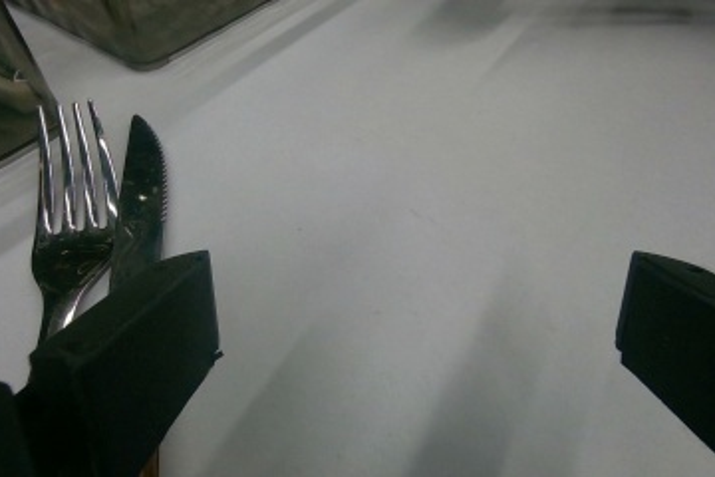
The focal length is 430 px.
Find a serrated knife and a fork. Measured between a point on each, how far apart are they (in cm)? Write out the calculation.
Serrated knife: pixel (140, 213), depth ≈ 14.0 cm
Fork: pixel (70, 229), depth ≈ 13.6 cm
Gap across the image ≈ 2.0 cm
Depth gap = 14.0 - 13.6 = 0.4 cm
Total distance = √(gap across the image² + depth gap²) = √(2.0² + 0.4²) = 2.0 cm
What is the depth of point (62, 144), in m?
0.15
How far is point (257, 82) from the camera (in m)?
0.19
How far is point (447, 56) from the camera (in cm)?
22.4
